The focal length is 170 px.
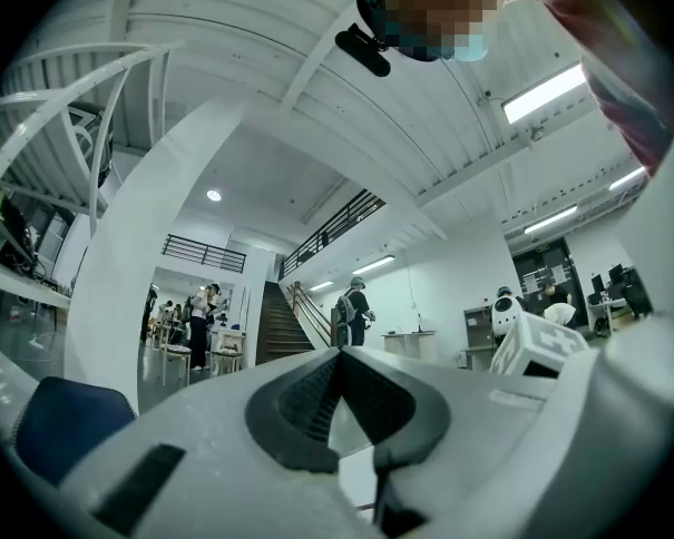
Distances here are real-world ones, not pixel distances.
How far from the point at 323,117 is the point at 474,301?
3.266 m

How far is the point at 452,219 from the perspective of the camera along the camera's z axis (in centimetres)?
260.1

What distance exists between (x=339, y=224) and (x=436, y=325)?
300.2 centimetres

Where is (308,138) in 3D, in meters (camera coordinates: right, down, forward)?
(-0.263, -1.200, 1.296)

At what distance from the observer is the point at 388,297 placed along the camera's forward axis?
11.997 ft

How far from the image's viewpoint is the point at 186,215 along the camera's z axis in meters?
4.681

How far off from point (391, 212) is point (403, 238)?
92.3 centimetres

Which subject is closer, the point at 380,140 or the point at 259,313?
the point at 380,140

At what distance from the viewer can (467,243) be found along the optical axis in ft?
8.423

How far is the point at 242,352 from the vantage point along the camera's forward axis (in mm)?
2206

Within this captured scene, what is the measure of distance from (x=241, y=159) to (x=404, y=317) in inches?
230.16

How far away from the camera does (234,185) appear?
464.1 cm

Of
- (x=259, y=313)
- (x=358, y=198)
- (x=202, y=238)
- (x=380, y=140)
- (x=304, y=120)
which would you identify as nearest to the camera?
(x=304, y=120)

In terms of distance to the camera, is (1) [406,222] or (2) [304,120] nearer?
(2) [304,120]

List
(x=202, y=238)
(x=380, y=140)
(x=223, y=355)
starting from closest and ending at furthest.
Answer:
(x=380, y=140) → (x=223, y=355) → (x=202, y=238)

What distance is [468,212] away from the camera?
2.388 meters

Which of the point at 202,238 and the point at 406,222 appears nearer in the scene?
the point at 406,222

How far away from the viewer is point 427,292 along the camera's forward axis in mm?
3018

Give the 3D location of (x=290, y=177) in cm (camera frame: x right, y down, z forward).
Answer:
(-143.2, -282.4, 467.5)

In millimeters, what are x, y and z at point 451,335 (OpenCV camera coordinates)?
(1975, 1149, 2480)

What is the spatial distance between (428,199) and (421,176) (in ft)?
1.100

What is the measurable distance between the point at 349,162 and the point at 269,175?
408.1 cm

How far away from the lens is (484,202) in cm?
212.5
